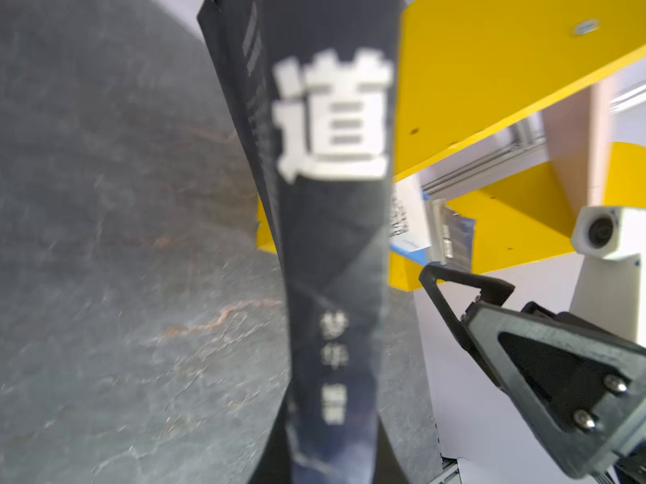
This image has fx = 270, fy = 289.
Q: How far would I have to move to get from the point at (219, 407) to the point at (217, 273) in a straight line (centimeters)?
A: approx 15.0 centimeters
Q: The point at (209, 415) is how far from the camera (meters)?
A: 0.307 meters or so.
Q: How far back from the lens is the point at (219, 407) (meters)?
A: About 0.317 meters from the camera.
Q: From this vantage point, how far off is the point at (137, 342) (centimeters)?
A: That's 27.5 centimeters.
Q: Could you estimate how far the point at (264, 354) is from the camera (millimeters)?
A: Around 383 millimeters.
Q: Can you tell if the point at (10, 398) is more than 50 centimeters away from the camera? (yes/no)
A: no
